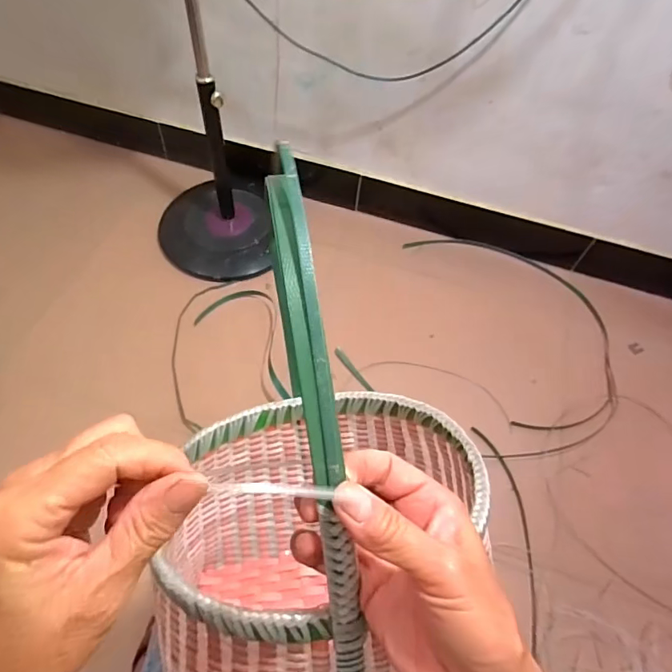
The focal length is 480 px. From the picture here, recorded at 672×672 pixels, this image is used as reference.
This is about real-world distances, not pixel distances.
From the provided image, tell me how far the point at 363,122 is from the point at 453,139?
21.6cm

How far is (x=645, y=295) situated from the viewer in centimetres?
116.9

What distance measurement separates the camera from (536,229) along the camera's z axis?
3.892 feet

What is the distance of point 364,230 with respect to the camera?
1282mm

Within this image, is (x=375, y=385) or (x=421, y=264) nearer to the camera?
(x=375, y=385)

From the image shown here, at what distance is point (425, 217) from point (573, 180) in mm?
349

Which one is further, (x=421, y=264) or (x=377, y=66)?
(x=421, y=264)

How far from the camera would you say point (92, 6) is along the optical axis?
109.8cm

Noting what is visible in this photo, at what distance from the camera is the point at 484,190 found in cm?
114.2

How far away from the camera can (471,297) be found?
1.21 m

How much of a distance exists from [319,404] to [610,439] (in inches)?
39.18

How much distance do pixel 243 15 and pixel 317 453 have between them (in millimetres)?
1070

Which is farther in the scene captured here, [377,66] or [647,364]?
[647,364]

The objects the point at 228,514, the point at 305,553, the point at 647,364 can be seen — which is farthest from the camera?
the point at 647,364

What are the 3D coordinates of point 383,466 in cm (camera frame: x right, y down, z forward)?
(2.6, 7.2, 26.8)

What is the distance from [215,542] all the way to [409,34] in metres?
0.97

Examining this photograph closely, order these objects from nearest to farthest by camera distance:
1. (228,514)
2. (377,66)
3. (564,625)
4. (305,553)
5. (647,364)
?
1. (305,553)
2. (228,514)
3. (564,625)
4. (377,66)
5. (647,364)

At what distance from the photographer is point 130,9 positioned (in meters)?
1.07

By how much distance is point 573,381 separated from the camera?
1086 millimetres

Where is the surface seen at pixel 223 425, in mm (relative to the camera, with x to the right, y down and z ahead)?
(-101, 80, 426)

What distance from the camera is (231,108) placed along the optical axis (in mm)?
1158

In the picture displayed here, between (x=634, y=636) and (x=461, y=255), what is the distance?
84.6 centimetres

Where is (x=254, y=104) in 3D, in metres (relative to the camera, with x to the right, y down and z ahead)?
(-0.202, -0.571, 1.148)
